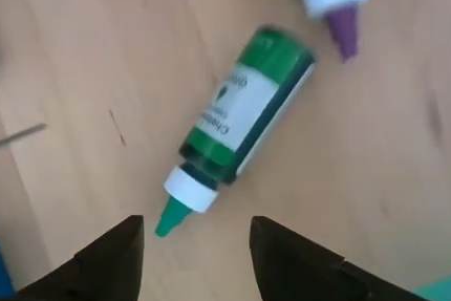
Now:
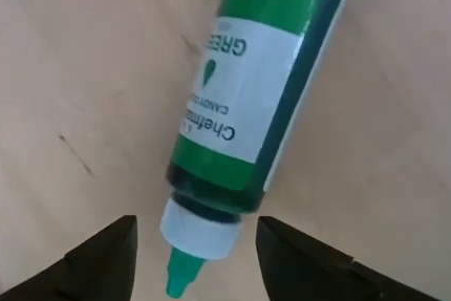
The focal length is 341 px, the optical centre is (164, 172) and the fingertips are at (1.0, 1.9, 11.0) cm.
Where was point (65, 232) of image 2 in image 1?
[92, 185]
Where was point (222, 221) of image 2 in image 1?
[208, 186]
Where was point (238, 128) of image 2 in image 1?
[231, 127]
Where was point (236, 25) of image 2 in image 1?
[245, 70]
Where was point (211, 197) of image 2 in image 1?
[204, 167]
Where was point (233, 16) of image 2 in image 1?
[246, 64]
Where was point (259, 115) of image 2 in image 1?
[244, 123]
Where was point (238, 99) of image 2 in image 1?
[235, 111]
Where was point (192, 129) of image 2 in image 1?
[203, 123]
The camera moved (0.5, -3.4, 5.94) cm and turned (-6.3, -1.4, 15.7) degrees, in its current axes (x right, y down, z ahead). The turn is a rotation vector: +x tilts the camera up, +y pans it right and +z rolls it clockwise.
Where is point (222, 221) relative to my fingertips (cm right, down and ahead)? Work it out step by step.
Match in image 1: (208, 186)
Lens distortion: small
Corrected for the turn = (208, 186) rotated by (6.3, 1.4, -15.7) degrees = (214, 135)
Shift in y = 135 − 221 = -86 px
Pixels from centre = 135 − 172 = -37 px
Depth = (focal length × move down − pixels from centre × move ahead) ÷ shift = (341 × (-3.4) − (-37) × 5.94) ÷ (-86) = (-1159.4 − (-219.78)) ÷ (-86) = -939.62 ÷ (-86) = 10.9 cm
Right of the camera = (x − centre x) × depth ÷ focal length = (222 − 164) × 10.9 ÷ 341 = 1.9 cm
Down from the camera = (y − centre y) × depth ÷ focal length = (221 − 172) × 10.9 ÷ 341 = 1.6 cm
From the fingertips = (right, down, depth) − fingertips = (1.9, 1.6, 10.9) − (1.0, 1.9, 11.0) = (0.9, -0.3, -0.1) cm
Would the fingertips close on that exact spot? yes
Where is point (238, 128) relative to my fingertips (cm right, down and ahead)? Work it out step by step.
Match in image 1: (231, 127)
Lens distortion: small
Corrected for the turn = (231, 127) rotated by (6.3, 1.4, -15.7) degrees = (221, 70)
Shift in y = 70 − 128 = -58 px
Pixels from centre = 70 − 172 = -102 px
Depth = (focal length × move down − pixels from centre × move ahead) ÷ shift = (341 × (-3.4) − (-102) × 5.94) ÷ (-58) = (-1159.4 − (-605.88)) ÷ (-58) = -553.52 ÷ (-58) = 9.5 cm
Right of the camera = (x − centre x) × depth ÷ focal length = (238 − 164) × 9.5 ÷ 341 = 2.1 cm
Down from the camera = (y − centre y) × depth ÷ focal length = (128 − 172) × 9.5 ÷ 341 = -1.2 cm
From the fingertips = (right, down, depth) − fingertips = (2.1, -1.2, 9.5) − (1.0, 1.9, 11.0) = (1.1, -3.1, -1.5) cm
Would the fingertips close on that exact spot? no
